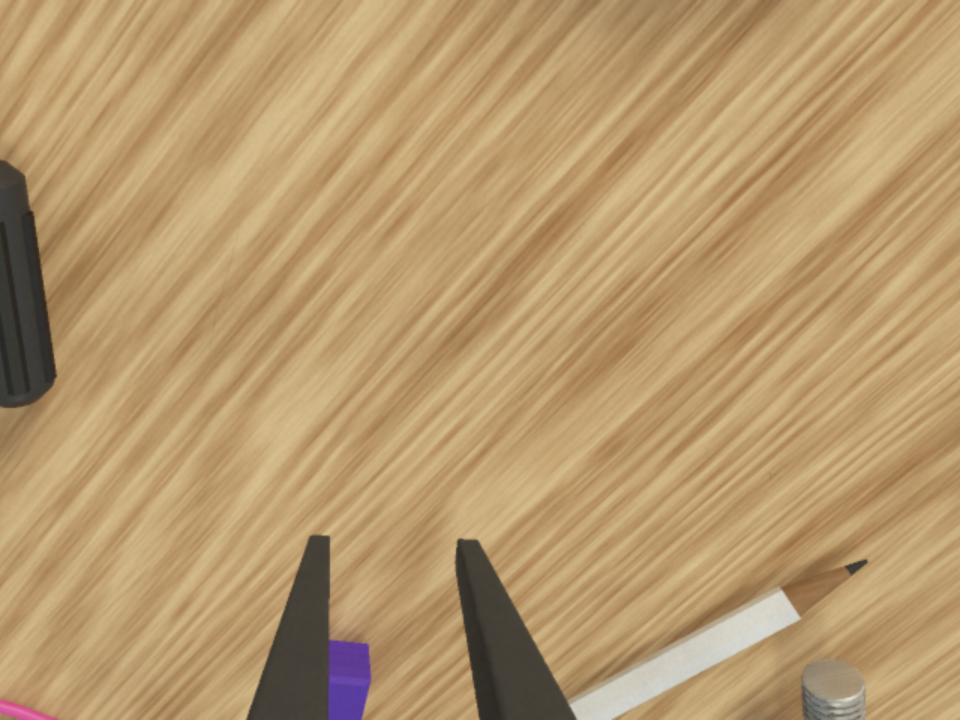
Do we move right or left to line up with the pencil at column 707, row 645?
right

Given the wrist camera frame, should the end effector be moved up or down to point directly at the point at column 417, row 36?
up

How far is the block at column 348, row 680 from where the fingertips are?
14.7 centimeters

